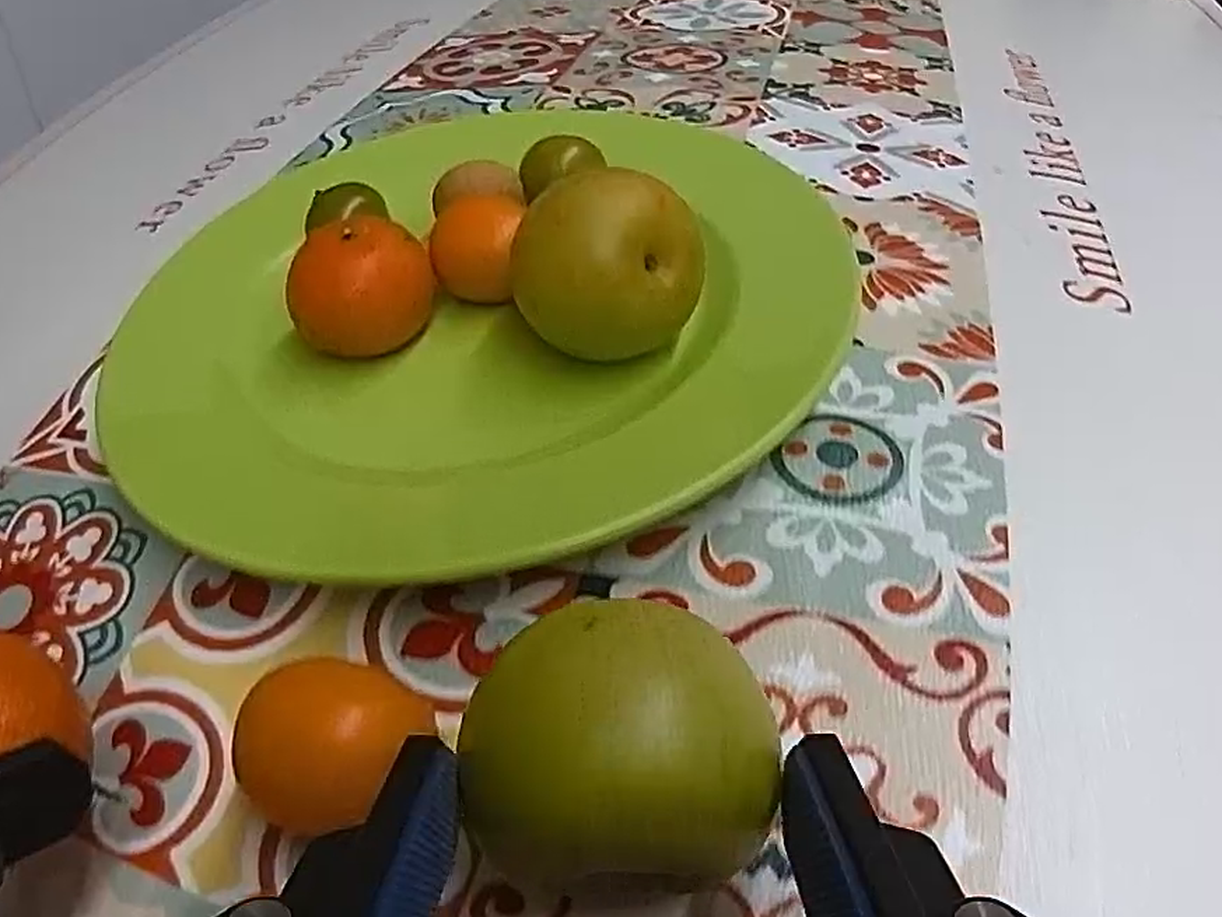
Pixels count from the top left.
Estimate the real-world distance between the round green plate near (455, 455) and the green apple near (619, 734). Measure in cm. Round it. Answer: 11 centimetres.
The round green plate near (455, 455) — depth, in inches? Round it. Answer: 8 inches.
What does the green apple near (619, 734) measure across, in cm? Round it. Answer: 4 centimetres.
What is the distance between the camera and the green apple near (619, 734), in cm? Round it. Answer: 11 centimetres.
